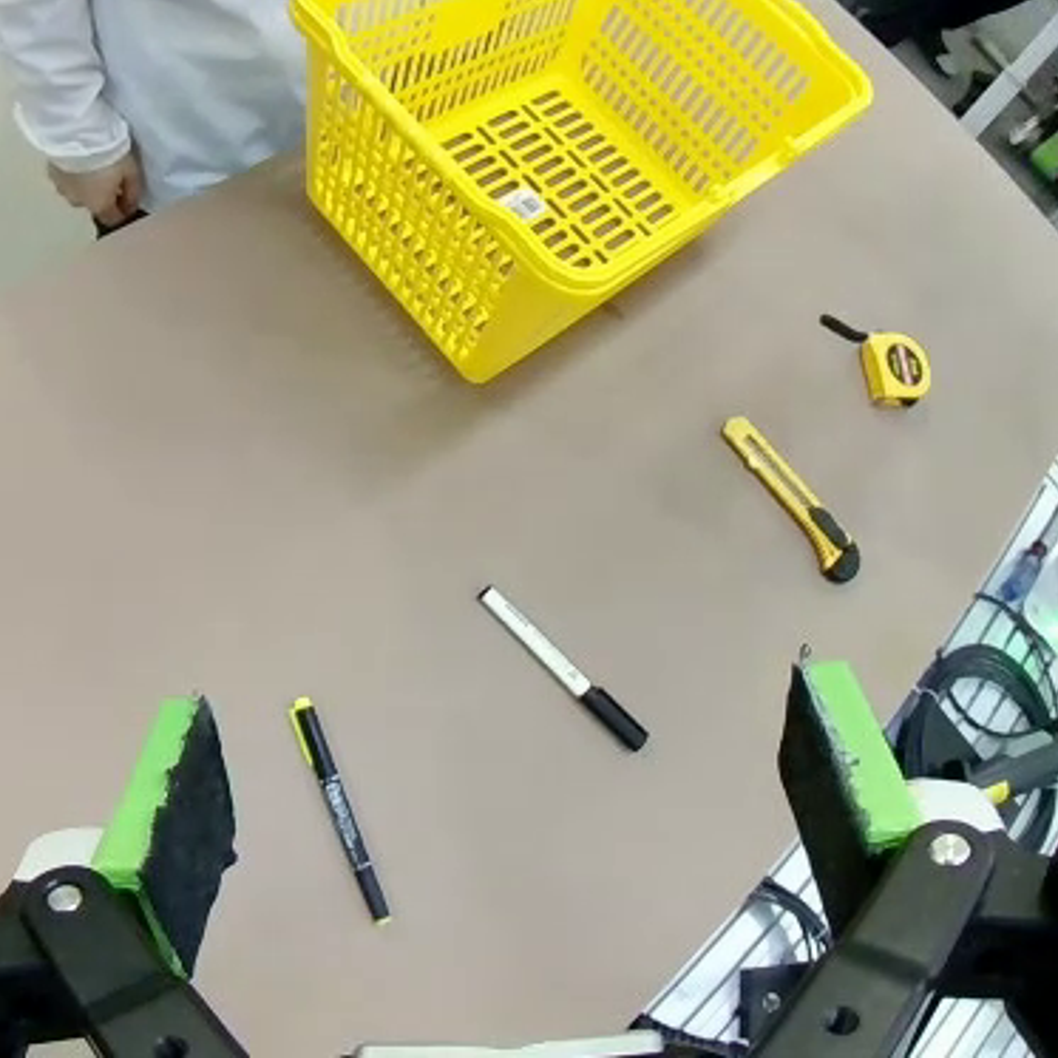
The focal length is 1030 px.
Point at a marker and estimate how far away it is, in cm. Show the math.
Position in the image: (560, 665)
Endpoints: (485, 589), (642, 745)
Apparent size = sqrt((642 - 485)^2 + (745 - 589)^2) = 221 px
True size: about 13.7 cm
Distance from the camera = focal length * true size / apparent size = 1030 * 13.7 / 221 = 63.9 cm
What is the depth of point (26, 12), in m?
0.684
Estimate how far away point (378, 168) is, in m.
0.594
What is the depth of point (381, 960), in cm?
50.0
